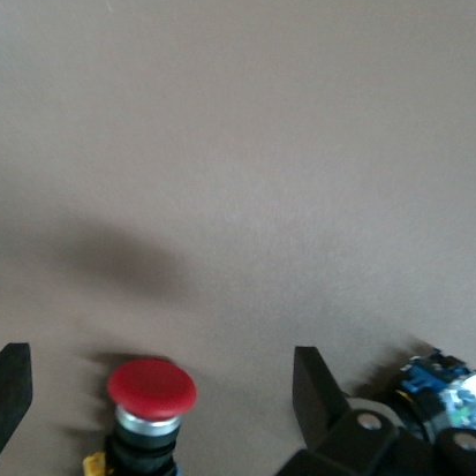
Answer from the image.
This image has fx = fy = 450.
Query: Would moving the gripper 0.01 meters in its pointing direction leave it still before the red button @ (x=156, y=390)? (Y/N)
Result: Y
